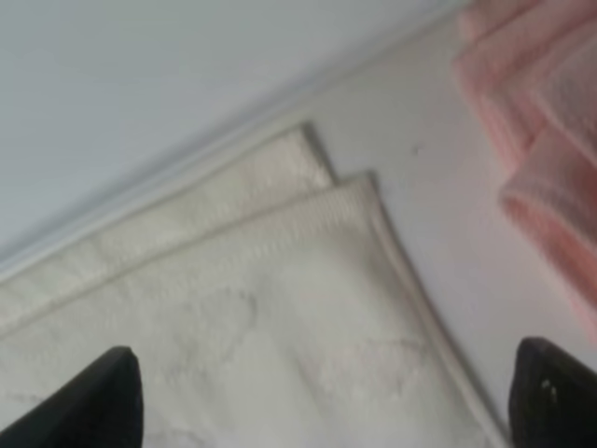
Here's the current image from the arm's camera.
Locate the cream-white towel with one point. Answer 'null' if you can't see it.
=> (233,355)
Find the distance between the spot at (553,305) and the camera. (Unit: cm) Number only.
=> 20.5
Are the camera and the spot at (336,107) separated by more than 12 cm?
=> Yes.
